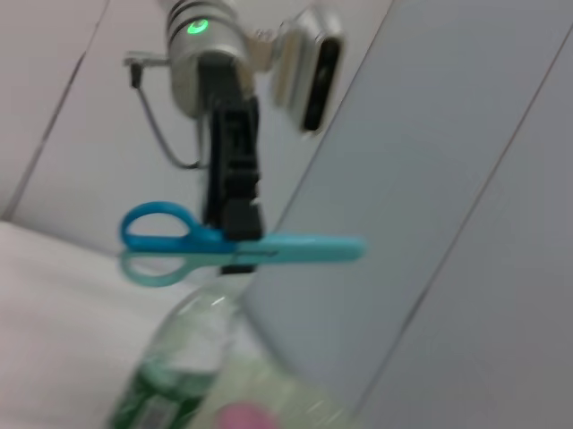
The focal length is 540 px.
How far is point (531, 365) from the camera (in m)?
0.50
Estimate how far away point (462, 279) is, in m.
0.60
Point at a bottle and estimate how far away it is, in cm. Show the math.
Position in the image: (177, 371)
Opposite edges: (147, 349), (213, 384)
Size in pixels = sqrt((213 - 147)**2 + (384 - 349)**2) = 75 px
Actual size ~ 5.6 cm
Distance = focal length * actual size / size in pixels = 540 * 5.6 / 75 = 40.3 cm
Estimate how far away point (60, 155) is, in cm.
78.7
